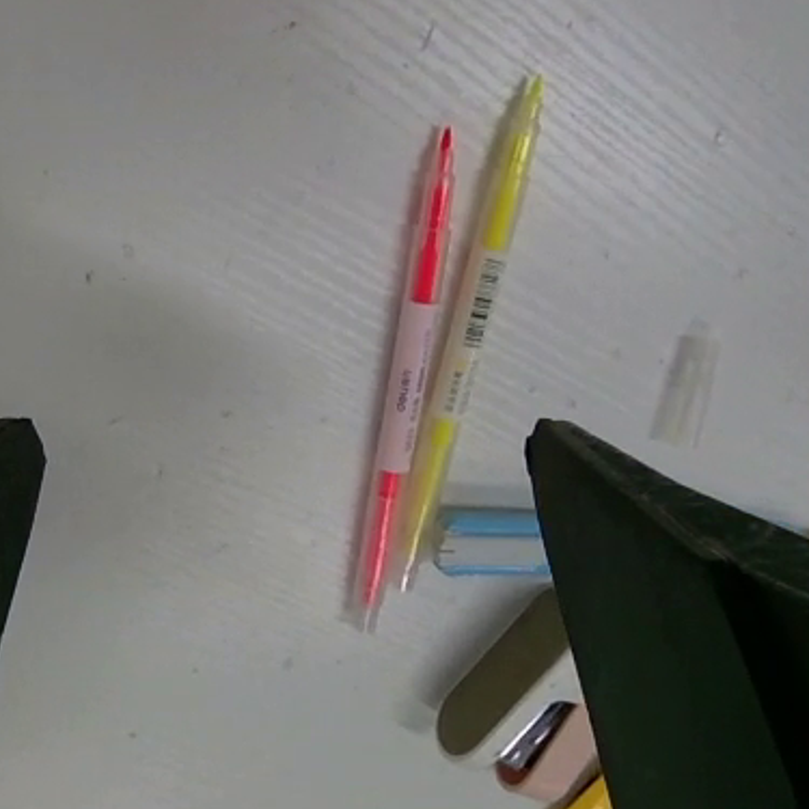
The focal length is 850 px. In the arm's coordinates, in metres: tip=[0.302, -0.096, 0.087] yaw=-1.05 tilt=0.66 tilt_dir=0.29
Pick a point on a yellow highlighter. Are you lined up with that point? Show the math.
Yellow highlighter: pixel (499, 212)
Where the gripper would land, going straight down: (243, 335)
Gap right in the image ≈ 0.069 m
Gap up in the image ≈ 0.031 m
Image right, in the arm's axes = (cos(yaw), sin(yaw)) = (cos(-1.05), sin(-1.05)) = (0.498, -0.867)
Image up, in the arm's axes = (-sin(yaw), cos(yaw)) = (0.867, 0.498)
Move = gap right × image right + gap up × image up = 0.069 × (0.498, -0.867) + 0.031 × (0.867, 0.498) = (0.061, -0.044) m
Goal = tip + move = (0.302, -0.096) + (0.061, -0.044) = (0.363, -0.140) m
Length of the move = √(0.061² + (-0.044)²) = 0.075 m
Lined up (within 0.02 m)? 0.075 ≥ 0.02, so no
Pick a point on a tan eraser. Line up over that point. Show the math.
Tan eraser: pixel (566, 762)
Where the gripper would land, going straight down: (243, 335)
Gap right in the image ≈ 0.094 m
Gap up in the image ≈ -0.134 m
Image right, in the arm's axes = (cos(yaw), sin(yaw)) = (cos(-1.05), sin(-1.05)) = (0.498, -0.867)
Image up, in the arm's axes = (-sin(yaw), cos(yaw)) = (0.867, 0.498)
Move = gap right × image right + gap up × image up = 0.094 × (0.498, -0.867) + (-0.134) × (0.867, 0.498) = (-0.069, -0.148) m
Goal = tip + move = (0.302, -0.096) + (-0.069, -0.148) = (0.233, -0.244) m
Length of the move = √((-0.069)² + (-0.148)²) = 0.163 m
Already lined up (within 0.02 m)? 0.163 ≥ 0.02, so no
